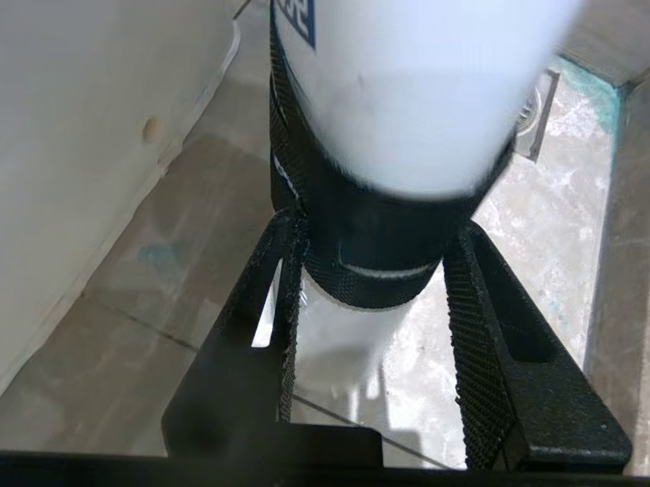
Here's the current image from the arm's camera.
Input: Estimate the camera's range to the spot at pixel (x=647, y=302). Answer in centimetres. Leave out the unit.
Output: 27.4
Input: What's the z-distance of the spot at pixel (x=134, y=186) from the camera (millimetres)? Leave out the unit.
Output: 238
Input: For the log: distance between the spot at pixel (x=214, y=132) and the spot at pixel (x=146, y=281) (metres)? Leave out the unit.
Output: 0.099
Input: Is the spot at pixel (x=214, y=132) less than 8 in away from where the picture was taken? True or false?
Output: false
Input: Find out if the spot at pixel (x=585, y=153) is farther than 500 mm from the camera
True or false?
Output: false
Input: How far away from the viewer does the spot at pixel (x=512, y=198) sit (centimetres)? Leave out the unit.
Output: 31.1
